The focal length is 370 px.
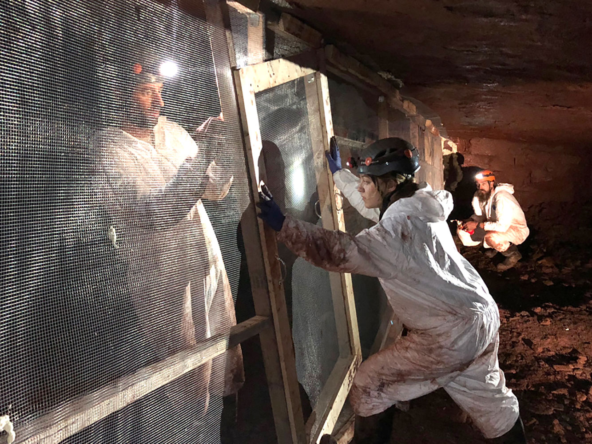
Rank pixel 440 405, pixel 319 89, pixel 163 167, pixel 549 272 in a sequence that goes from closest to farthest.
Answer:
1. pixel 163 167
2. pixel 319 89
3. pixel 440 405
4. pixel 549 272

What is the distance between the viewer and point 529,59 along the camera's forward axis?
2.50m

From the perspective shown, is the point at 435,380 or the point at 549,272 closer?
the point at 435,380

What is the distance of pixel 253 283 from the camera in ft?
5.16

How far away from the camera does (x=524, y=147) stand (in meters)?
7.38

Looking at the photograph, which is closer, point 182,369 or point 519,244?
point 182,369

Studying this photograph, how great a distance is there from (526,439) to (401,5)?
311 cm

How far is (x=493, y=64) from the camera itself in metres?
2.73

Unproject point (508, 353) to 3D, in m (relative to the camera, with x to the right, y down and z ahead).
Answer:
(2.32, 1.44, 4.00)

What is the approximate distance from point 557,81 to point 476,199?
3696 mm

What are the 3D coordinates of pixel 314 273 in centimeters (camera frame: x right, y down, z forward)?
(11, 31, 221)

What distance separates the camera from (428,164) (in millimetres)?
5751

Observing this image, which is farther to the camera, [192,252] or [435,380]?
[435,380]

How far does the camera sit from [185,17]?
1282 millimetres

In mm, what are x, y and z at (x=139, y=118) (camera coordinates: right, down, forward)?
(-481, -317, 1121)

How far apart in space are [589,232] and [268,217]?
8072 mm

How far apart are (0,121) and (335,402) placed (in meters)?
2.12

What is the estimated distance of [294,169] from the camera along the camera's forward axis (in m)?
2.05

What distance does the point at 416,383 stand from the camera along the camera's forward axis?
7.79 ft

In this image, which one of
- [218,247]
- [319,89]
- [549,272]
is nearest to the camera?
[218,247]

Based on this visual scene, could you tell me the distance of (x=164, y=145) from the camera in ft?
3.93

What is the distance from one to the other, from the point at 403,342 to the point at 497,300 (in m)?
3.88

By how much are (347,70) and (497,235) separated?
4.56 meters
